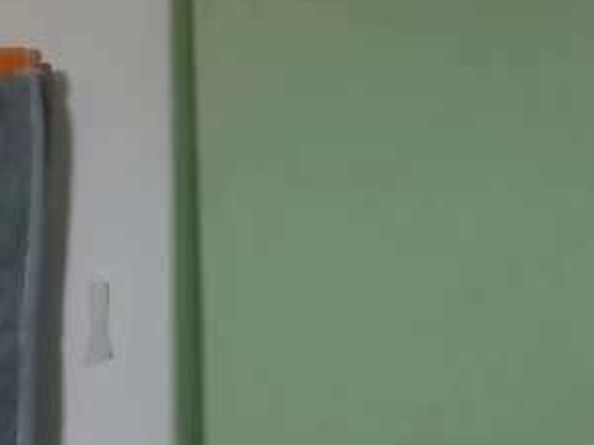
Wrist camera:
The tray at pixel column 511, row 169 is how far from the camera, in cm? ~50.9 centimetres
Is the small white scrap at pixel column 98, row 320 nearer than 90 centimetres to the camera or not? yes
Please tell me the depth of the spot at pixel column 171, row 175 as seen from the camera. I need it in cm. ~52.6 centimetres
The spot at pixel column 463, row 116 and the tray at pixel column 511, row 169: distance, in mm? ~39 millimetres
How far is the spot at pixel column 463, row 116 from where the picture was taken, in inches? ~21.0 inches
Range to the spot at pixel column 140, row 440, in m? ~0.443 metres
